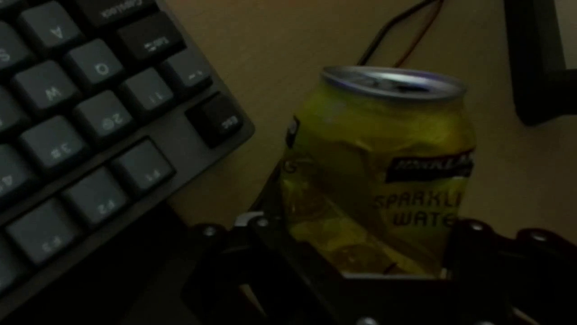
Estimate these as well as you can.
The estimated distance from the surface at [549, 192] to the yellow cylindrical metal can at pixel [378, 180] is 12 inches.
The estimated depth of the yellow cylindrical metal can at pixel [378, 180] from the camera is 5 inches.
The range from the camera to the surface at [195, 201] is 6 inches.
